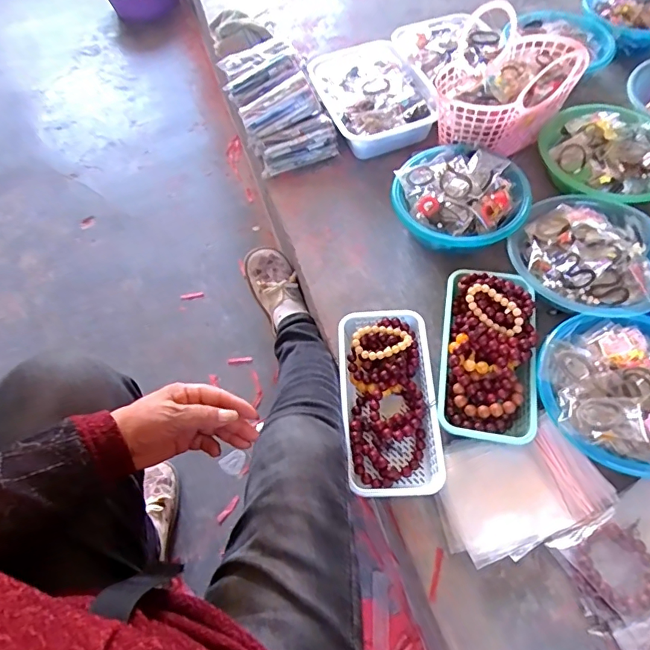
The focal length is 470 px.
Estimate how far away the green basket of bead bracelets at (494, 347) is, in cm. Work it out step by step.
Edges: (488, 272), (487, 441)
Actual size ≈ 24.5 cm
Size in the image = √((488 - 487)² + (441 - 272)²) = 169 px
Distance = focal length × actual size / size in the image = 470 × 24.5 / 169 = 68.1 cm
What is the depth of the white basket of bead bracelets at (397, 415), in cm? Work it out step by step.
Edges: (381, 311), (399, 497)
Actual size ≈ 26.7 cm
Size in the image = √((399 - 381)² + (497 - 311)²) = 187 px
Distance = focal length × actual size / size in the image = 470 × 26.7 / 187 = 67.1 cm
